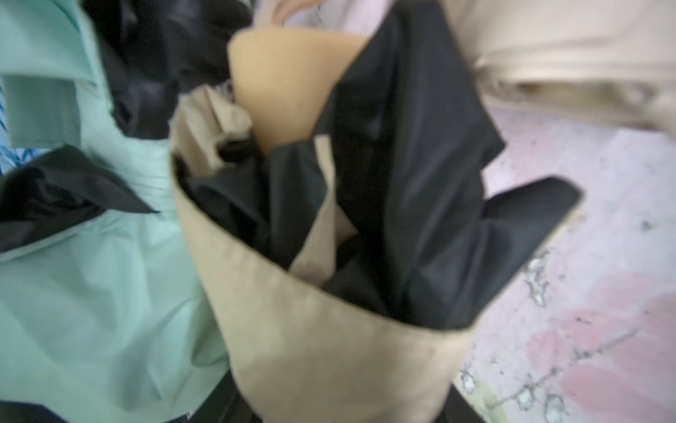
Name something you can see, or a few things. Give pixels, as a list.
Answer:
- beige umbrella [311, 348]

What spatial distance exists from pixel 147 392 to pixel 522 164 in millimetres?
136

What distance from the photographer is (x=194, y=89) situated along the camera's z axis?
0.213 feet

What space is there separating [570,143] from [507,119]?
0.059ft

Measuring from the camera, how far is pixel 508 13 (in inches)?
2.49

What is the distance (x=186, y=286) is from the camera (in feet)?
0.254

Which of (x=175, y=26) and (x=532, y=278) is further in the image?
(x=532, y=278)

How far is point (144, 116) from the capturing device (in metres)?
0.061

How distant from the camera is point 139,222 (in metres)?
0.076

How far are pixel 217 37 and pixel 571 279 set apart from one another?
134 mm

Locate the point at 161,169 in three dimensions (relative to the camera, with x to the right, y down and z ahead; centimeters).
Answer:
(-5.3, -1.1, 7.3)

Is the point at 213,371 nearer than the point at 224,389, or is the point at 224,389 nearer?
the point at 224,389

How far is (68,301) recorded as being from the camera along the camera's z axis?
6.6 centimetres

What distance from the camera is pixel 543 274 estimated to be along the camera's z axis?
0.082m

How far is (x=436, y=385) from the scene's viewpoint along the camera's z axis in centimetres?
4.9

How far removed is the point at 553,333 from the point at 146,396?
5.54 inches

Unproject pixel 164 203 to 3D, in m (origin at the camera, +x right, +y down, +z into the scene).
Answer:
(-0.055, -0.001, 0.078)
